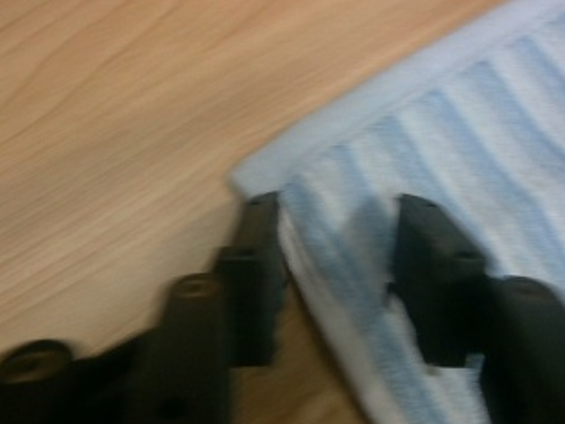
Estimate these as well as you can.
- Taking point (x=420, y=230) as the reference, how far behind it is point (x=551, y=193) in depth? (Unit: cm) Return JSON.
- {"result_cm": 3.4}
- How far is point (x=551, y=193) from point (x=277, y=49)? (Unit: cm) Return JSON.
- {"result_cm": 9.8}
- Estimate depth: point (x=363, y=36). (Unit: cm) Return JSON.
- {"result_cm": 12.8}
